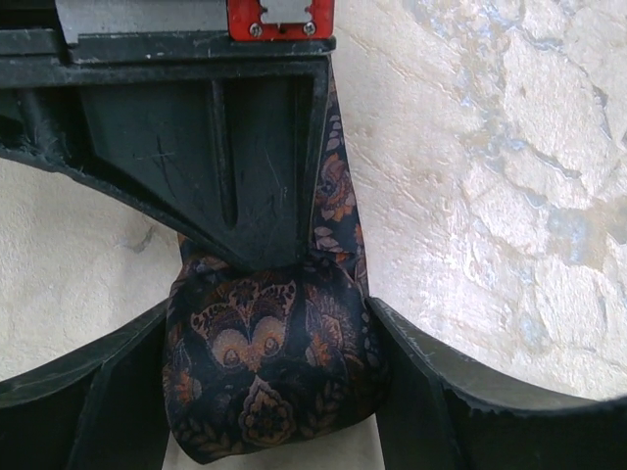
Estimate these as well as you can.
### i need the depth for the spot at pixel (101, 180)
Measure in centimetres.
The spot at pixel (101, 180) sits about 9.5 cm away.

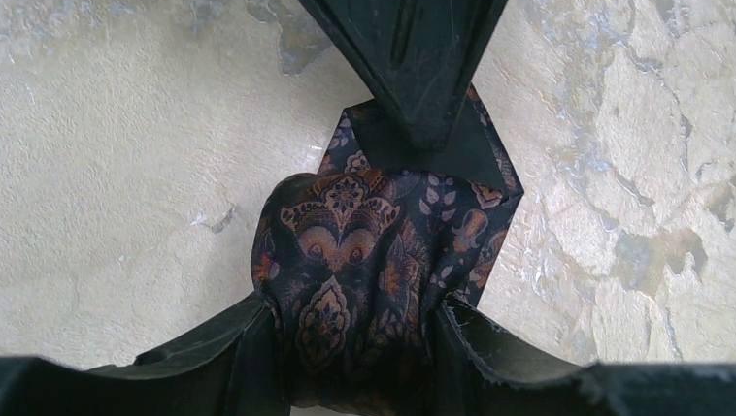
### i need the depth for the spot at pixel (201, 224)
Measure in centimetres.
The spot at pixel (201, 224) sits about 15.2 cm away.

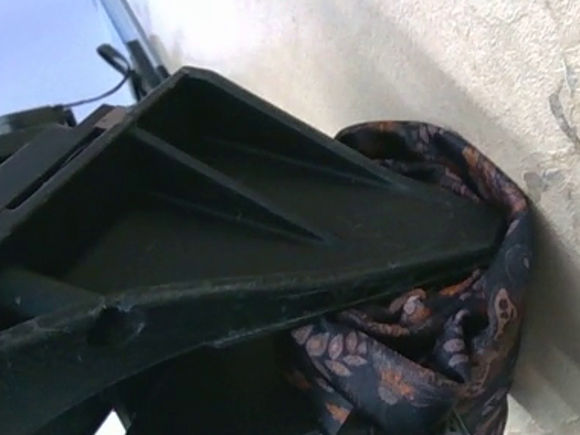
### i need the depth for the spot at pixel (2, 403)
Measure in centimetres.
The spot at pixel (2, 403) sits about 11.3 cm away.

